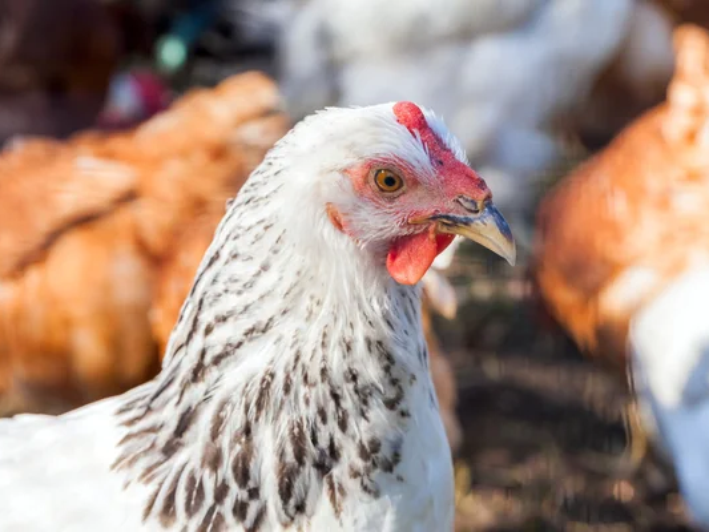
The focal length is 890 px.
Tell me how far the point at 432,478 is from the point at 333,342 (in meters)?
0.24

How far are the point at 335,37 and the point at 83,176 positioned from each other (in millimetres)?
1413

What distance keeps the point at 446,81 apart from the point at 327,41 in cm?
51

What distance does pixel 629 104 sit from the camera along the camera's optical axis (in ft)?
14.0

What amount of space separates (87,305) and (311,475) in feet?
4.09

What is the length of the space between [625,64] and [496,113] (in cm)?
111

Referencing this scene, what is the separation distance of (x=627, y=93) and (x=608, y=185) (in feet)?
6.21

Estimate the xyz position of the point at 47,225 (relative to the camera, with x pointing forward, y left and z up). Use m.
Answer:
(2.30, 0.80, 0.11)

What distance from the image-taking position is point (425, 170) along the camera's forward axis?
3.71 ft

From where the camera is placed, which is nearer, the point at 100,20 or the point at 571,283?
the point at 571,283

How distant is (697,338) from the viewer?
2.05m

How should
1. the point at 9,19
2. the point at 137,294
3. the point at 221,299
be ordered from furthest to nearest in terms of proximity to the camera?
the point at 9,19 > the point at 137,294 > the point at 221,299

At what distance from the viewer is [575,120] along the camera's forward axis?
3.89 metres

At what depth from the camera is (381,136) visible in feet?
3.66

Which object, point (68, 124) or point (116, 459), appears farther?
point (68, 124)

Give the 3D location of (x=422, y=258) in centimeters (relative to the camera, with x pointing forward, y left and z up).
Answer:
(114, -9, 1)

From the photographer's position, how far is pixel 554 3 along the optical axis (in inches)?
131

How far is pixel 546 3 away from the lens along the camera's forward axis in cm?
333

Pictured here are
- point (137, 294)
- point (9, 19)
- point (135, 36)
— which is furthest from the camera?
point (135, 36)

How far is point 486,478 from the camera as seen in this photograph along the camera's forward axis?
2.66 meters

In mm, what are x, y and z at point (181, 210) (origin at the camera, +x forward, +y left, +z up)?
(2241, 437, 139)

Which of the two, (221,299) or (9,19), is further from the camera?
(9,19)

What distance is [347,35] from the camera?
3383mm
